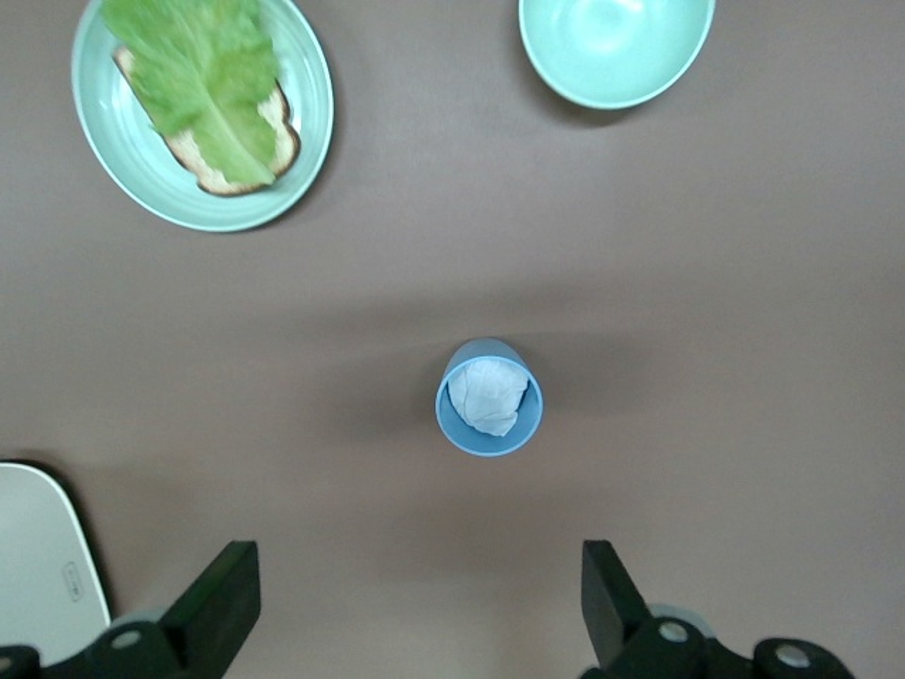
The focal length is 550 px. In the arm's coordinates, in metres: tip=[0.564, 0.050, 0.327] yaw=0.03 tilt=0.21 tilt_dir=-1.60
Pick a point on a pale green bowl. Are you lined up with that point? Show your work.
Pale green bowl: pixel (608, 53)
Going straight down, the gripper lands at: (449, 306)
Error right in the image ≈ 0.127 m
Error up in the image ≈ 0.200 m
Image right, in the arm's axes = (cos(yaw), sin(yaw)) = (cos(0.03), sin(0.03)) = (1.000, 0.030)
Image up, in the arm's axes = (-sin(yaw), cos(yaw)) = (-0.030, 1.000)
Move = error right · image right + error up · image up = 0.127 · (1.000, 0.030) + 0.200 · (-0.030, 1.000) = (0.121, 0.204) m
Goal = tip + move = (0.564, 0.050) + (0.121, 0.204) = (0.685, 0.254) m
Distance to move = √(0.121² + 0.204²) = 0.237 m
Lined up (within 0.02 m)? 0.237 ≥ 0.02, so no
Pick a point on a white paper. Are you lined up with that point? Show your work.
White paper: pixel (488, 388)
Going straight down, the gripper lands at: (449, 306)
Error right in the image ≈ 0.031 m
Error up in the image ≈ -0.052 m
Image right, in the arm's axes = (cos(yaw), sin(yaw)) = (cos(0.03), sin(0.03)) = (1.000, 0.030)
Image up, in the arm's axes = (-sin(yaw), cos(yaw)) = (-0.030, 1.000)
Move = error right · image right + error up · image up = 0.031 · (1.000, 0.030) + (-0.052) · (-0.030, 1.000) = (0.033, -0.051) m
Goal = tip + move = (0.564, 0.050) + (0.033, -0.051) = (0.597, -0.001) m
Distance to move = √(0.033² + (-0.051)²) = 0.061 m
Lined up (within 0.02 m)? 0.061 ≥ 0.02, so no
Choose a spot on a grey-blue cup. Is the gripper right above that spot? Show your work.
Grey-blue cup: pixel (482, 444)
Going straight down, the gripper lands at: (449, 306)
Error right in the image ≈ 0.026 m
Error up in the image ≈ -0.091 m
Image right, in the arm's axes = (cos(yaw), sin(yaw)) = (cos(0.03), sin(0.03)) = (1.000, 0.030)
Image up, in the arm's axes = (-sin(yaw), cos(yaw)) = (-0.030, 1.000)
Move = error right · image right + error up · image up = 0.026 · (1.000, 0.030) + (-0.091) · (-0.030, 1.000) = (0.029, -0.090) m
Goal = tip + move = (0.564, 0.050) + (0.029, -0.090) = (0.593, -0.040) m
Distance to move = √(0.029² + (-0.090)²) = 0.095 m
Lined up (within 0.02 m)? 0.095 ≥ 0.02, so no
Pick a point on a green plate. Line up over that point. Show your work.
Green plate: pixel (127, 147)
Going straight down, the gripper lands at: (449, 306)
Error right in the image ≈ -0.257 m
Error up in the image ≈ 0.137 m
Image right, in the arm's axes = (cos(yaw), sin(yaw)) = (cos(0.03), sin(0.03)) = (1.000, 0.030)
Image up, in the arm's axes = (-sin(yaw), cos(yaw)) = (-0.030, 1.000)
Move = error right · image right + error up · image up = -0.257 · (1.000, 0.030) + 0.137 · (-0.030, 1.000) = (-0.261, 0.129) m
Goal = tip + move = (0.564, 0.050) + (-0.261, 0.129) = (0.303, 0.179) m
Distance to move = √((-0.261)² + 0.129²) = 0.291 m
Lined up before moving (within 0.02 m)? 0.291 ≥ 0.02, so no
